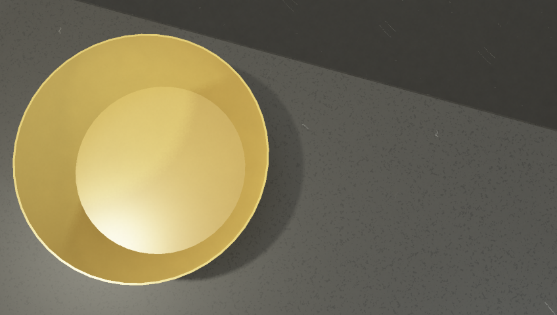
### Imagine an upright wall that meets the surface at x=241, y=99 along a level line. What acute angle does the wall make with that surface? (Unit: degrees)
16 degrees

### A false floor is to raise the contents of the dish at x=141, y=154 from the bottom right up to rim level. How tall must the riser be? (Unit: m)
0.051 metres

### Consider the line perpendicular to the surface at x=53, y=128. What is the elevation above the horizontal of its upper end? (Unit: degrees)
18 degrees

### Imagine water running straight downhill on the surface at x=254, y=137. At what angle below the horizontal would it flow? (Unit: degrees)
72 degrees

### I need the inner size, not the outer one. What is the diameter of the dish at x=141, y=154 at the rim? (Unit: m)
0.145 metres

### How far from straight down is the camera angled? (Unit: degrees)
10 degrees

